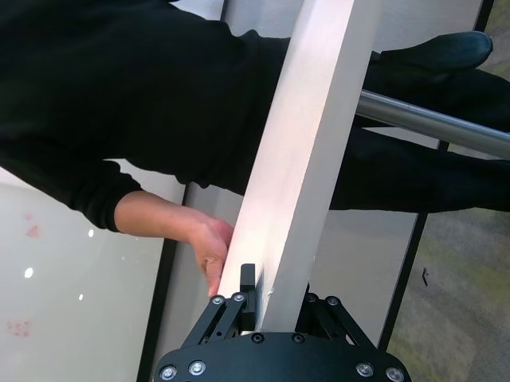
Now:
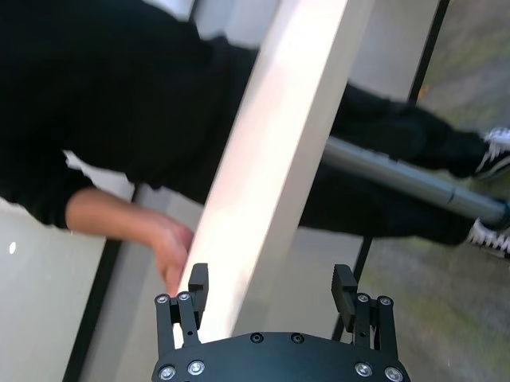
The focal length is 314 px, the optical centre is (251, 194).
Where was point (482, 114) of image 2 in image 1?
out of view
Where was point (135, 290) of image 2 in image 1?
[196, 267]
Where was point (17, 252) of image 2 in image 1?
[94, 238]
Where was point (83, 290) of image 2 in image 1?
[151, 268]
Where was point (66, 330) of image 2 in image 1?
[141, 302]
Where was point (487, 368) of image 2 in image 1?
out of view
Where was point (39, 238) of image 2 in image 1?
hidden
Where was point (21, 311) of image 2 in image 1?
[103, 286]
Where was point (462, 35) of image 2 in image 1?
out of view
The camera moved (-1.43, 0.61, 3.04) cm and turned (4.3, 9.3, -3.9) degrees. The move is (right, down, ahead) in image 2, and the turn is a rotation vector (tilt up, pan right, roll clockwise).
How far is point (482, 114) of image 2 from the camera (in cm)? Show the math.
Match in image 1: out of view, so can't triangulate
Depth by eye: about 102.1 cm
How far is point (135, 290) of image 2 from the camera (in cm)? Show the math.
Match in image 1: (196, 267)
Lens distortion: small
Without the rotation = (196, 267) rotated by (-4.3, -9.3, 3.9) degrees = (134, 290)
Parallax in x = 134 - 135 = -1 px, too small to triangulate
Depth by eye: about 116.8 cm
